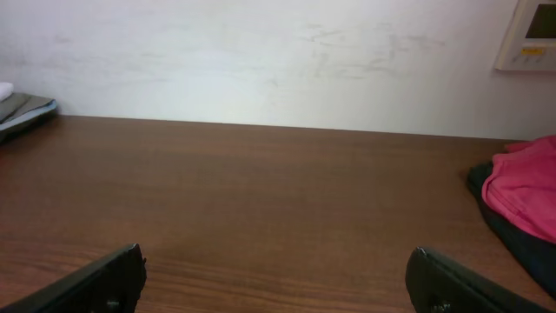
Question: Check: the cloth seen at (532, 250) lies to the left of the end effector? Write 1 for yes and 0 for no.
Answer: 0

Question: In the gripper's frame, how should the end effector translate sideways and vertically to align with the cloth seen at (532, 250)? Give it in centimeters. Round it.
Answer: right by 29 cm, down by 16 cm

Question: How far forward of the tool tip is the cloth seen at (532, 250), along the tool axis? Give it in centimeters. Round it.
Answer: about 17 cm

